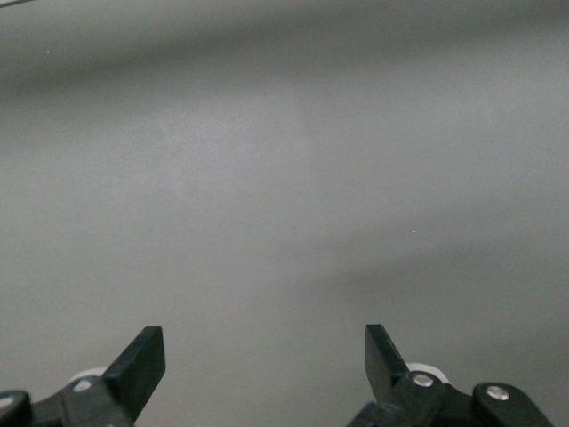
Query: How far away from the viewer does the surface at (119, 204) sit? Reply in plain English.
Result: In camera coordinates, the surface at (119, 204) has a depth of 21.6 inches.
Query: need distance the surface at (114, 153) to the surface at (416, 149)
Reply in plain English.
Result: As the crow flies, the surface at (114, 153) to the surface at (416, 149) is 18.8 inches.
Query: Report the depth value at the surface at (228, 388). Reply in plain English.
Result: Relative to the camera, the surface at (228, 388) sits at a depth of 23.0 inches.
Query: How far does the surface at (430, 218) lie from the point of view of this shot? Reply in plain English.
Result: The surface at (430, 218) sits 22.0 inches from the camera.
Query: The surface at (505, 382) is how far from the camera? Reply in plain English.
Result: The depth of the surface at (505, 382) is 23.2 inches.
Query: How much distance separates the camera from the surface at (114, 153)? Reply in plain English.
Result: The camera is separated from the surface at (114, 153) by 21.2 inches.
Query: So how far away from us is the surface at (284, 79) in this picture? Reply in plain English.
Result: The scene depth at the surface at (284, 79) is 20.9 inches.
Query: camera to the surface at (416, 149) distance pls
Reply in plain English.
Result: The surface at (416, 149) lies at roughly 21.5 inches from the camera.
